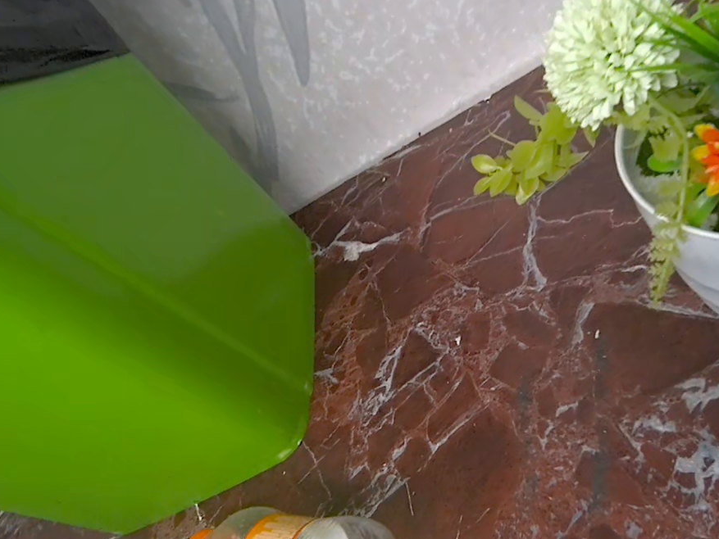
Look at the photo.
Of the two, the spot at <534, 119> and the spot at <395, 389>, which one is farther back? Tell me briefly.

Farther: the spot at <395, 389>

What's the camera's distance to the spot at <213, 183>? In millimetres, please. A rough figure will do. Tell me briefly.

Roughly 464 mm.

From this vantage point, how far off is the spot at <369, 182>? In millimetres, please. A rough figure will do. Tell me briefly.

Depth: 573 mm.

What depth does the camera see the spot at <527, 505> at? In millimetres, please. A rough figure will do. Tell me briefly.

The depth is 300 mm.

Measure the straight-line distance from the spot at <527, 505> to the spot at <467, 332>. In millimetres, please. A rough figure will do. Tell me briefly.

Best guess: 125 mm.

